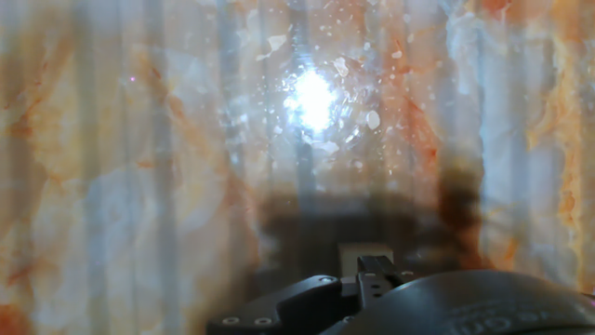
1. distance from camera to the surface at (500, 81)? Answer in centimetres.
26.8 centimetres
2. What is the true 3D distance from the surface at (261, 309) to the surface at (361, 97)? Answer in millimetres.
180 millimetres
